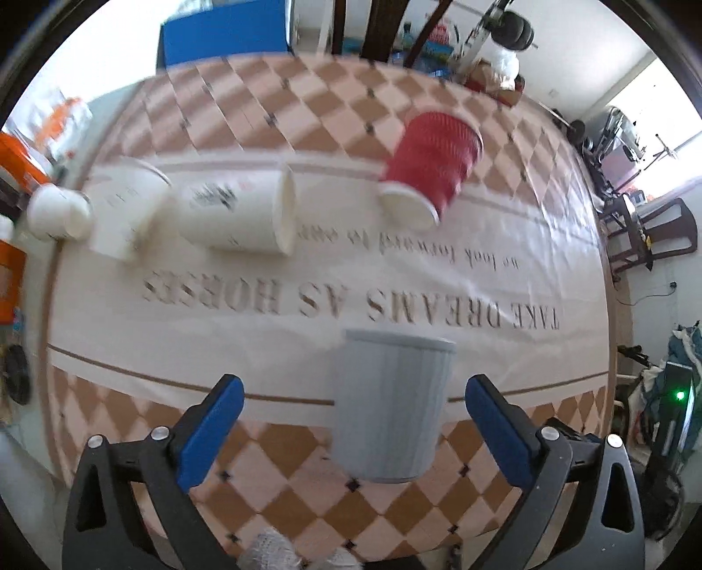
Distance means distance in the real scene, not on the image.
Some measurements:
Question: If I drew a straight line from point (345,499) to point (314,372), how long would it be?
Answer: It's about 13.6 centimetres.

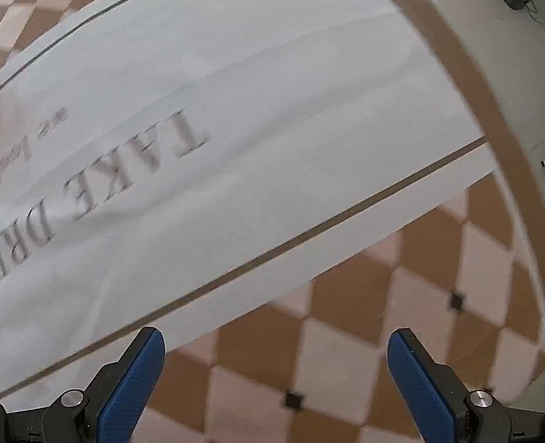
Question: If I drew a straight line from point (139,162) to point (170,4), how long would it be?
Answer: It's about 12.0 centimetres.

